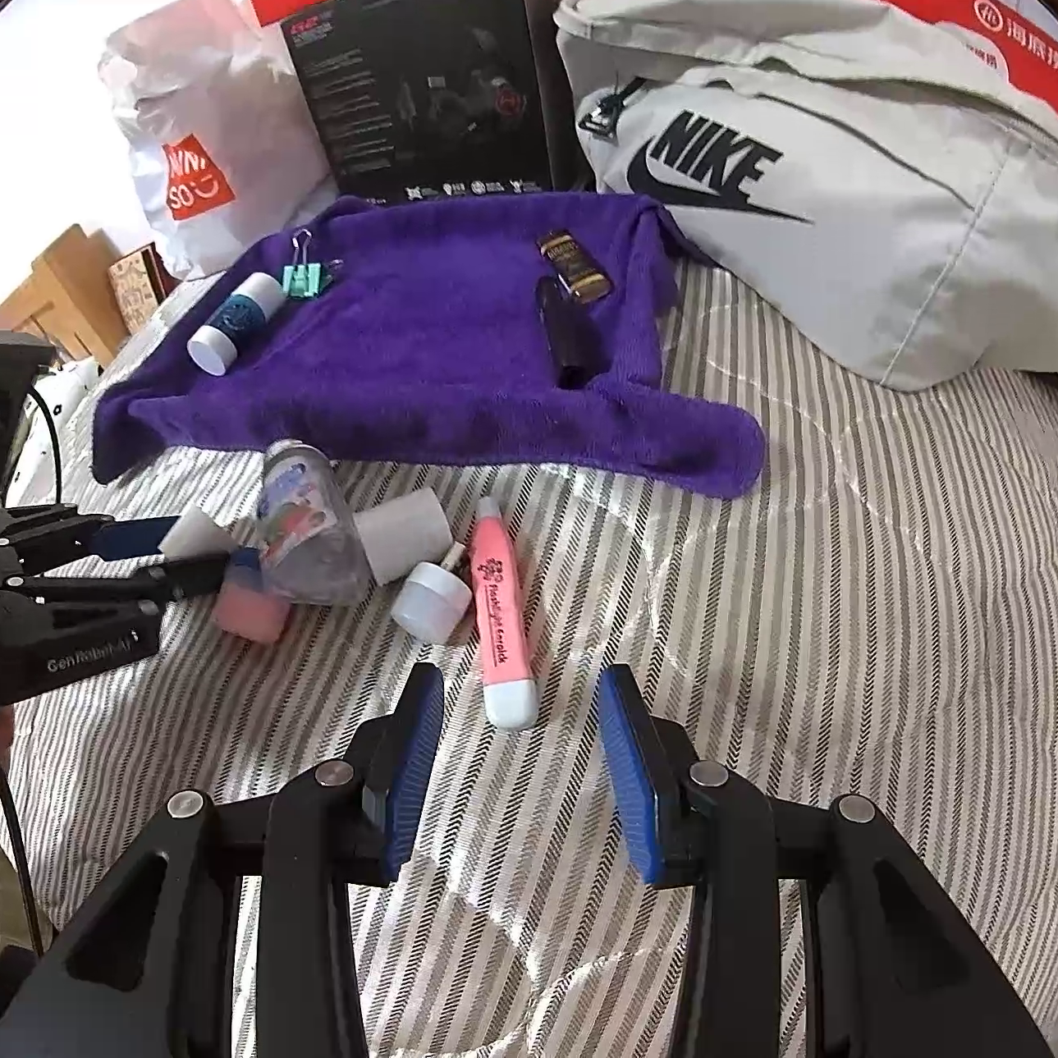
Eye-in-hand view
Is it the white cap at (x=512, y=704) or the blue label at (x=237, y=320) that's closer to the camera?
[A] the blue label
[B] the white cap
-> B
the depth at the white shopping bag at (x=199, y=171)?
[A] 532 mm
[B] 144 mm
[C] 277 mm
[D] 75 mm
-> C
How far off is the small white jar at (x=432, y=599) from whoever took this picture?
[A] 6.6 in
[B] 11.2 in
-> A
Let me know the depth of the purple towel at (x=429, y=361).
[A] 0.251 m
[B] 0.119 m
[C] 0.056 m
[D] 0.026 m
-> A
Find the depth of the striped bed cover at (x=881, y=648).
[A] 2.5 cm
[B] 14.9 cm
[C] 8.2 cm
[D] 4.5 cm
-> B
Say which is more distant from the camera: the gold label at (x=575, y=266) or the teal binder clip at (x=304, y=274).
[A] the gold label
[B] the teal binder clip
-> B
